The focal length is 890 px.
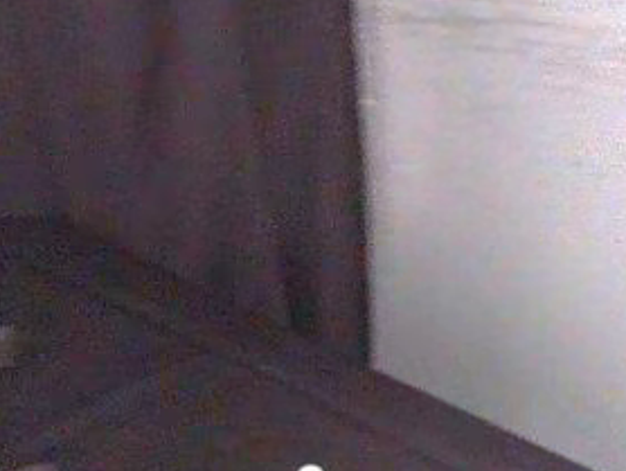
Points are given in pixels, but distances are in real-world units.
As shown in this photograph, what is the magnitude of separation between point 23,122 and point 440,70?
394mm

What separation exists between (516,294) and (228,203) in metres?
0.301

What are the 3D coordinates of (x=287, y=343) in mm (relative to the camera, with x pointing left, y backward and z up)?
(18, -608, -73)

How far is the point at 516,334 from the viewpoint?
880mm

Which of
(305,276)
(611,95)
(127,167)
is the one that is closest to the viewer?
(611,95)

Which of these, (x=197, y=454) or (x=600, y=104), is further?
(x=600, y=104)

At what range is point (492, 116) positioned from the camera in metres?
0.812

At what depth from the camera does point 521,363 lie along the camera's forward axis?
889mm

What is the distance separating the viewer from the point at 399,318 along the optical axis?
3.233 feet

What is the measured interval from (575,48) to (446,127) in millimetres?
155

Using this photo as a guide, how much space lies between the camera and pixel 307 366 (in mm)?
580

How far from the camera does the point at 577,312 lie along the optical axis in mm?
822

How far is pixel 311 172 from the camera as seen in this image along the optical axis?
35.46 inches

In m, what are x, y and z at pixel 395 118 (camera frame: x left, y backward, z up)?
(-0.081, -0.891, 0.117)

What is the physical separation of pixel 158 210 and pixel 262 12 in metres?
0.225

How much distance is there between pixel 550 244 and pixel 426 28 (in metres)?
0.228

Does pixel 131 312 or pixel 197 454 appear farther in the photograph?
pixel 131 312

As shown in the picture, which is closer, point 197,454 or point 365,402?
point 197,454

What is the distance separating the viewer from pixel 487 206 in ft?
2.791

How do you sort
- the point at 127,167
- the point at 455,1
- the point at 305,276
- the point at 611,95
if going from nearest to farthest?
the point at 611,95 → the point at 455,1 → the point at 127,167 → the point at 305,276

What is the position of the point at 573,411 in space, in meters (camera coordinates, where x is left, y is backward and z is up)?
(-0.246, -0.866, -0.167)

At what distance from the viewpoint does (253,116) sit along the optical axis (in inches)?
35.02

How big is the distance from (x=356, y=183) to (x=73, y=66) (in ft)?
1.000
